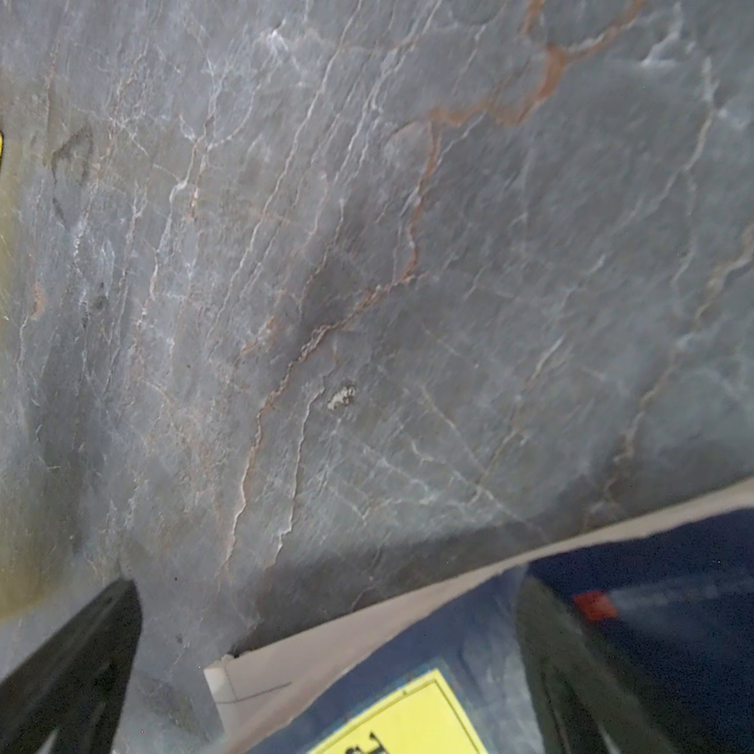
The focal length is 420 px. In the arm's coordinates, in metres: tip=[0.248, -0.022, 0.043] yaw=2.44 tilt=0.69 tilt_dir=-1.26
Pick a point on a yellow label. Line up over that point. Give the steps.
Yellow label: at (415, 721)
Going straight down, the gripper lands at: (390, 535)
Error right in the image ≈ 0.016 m
Error up in the image ≈ -0.034 m
Image right, in the arm's axes = (cos(yaw), sin(yaw)) = (cos(2.44), sin(2.44)) = (-0.764, 0.645)
Image up, in the arm's axes = (-sin(yaw), cos(yaw)) = (-0.645, -0.764)
Move = error right * image right + error up * image up = 0.016 * (-0.764, 0.645) + (-0.034) * (-0.645, -0.764) = (0.010, 0.036) m
Goal = tip + move = (0.248, -0.022) + (0.010, 0.036) = (0.258, 0.014) m
Length of the move = sqrt(0.010^2 + 0.036^2) = 0.037 m
Lined up before moving (within 0.02 m)? 0.037 >= 0.02, so no
